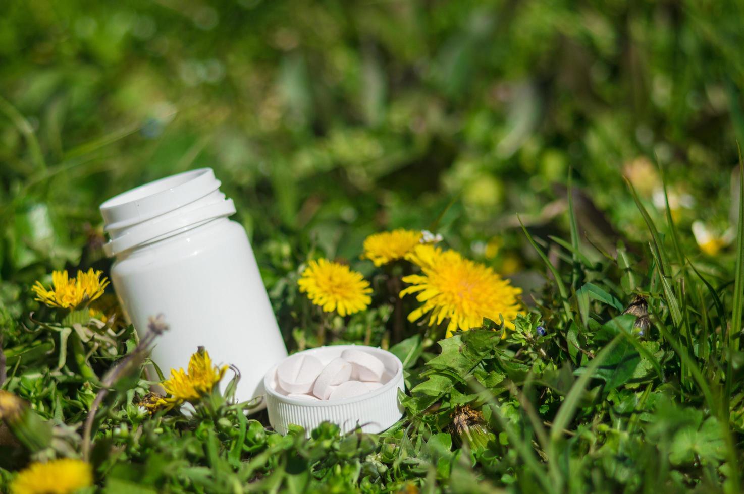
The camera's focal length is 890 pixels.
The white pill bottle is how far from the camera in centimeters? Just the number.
26.5

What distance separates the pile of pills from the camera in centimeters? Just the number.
26.2

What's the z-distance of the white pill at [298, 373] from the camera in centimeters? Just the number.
26.8

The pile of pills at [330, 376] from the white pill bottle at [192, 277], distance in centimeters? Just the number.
5.0

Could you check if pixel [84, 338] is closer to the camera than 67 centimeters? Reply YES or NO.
YES

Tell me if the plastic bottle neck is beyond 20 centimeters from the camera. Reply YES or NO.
YES

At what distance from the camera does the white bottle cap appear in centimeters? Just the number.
25.4

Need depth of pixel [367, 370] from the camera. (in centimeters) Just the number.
26.6

